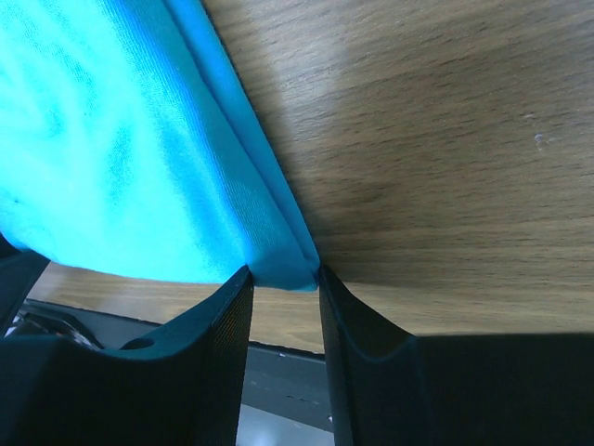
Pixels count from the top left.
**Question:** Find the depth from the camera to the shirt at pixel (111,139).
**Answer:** Looks like 4.9 in.

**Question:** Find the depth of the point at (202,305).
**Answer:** Looks like 4.0 in.

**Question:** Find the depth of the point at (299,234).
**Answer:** Looks like 5.1 in.

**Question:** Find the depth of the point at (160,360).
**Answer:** Looks like 2.1 in.

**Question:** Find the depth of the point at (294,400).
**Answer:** Looks like 11.4 in.

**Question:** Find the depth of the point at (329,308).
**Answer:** Looks like 4.0 in.

